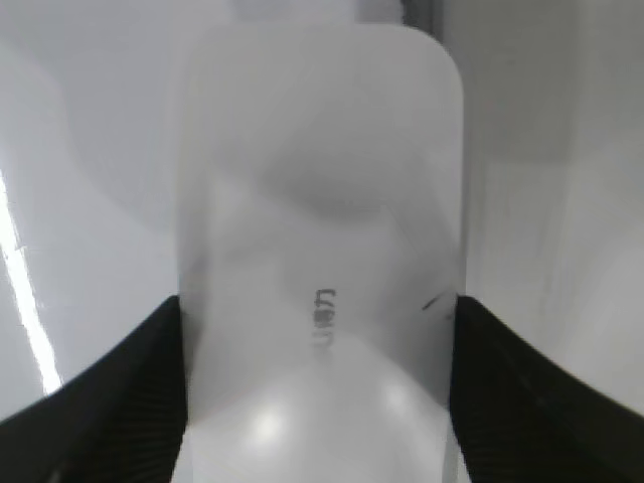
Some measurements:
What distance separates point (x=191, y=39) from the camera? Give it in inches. 6.9 in
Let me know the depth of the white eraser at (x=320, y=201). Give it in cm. 10.4 cm
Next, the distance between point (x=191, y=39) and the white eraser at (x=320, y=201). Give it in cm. 10.4 cm
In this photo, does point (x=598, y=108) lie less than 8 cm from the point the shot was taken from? no
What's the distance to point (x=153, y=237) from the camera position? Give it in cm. 20.0 cm
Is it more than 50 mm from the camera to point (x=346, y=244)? yes
